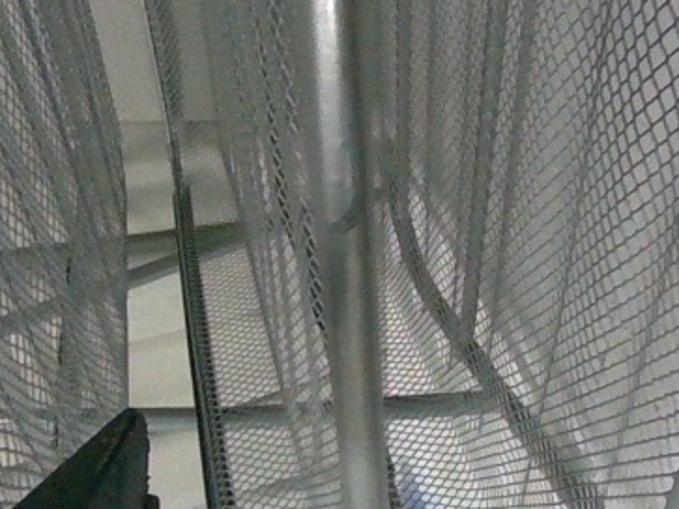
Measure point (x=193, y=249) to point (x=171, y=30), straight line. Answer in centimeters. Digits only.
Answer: 11.5
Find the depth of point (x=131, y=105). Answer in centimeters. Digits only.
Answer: 41.6
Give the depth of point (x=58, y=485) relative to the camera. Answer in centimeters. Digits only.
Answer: 8.3
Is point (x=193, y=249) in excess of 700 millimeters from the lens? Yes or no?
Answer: no
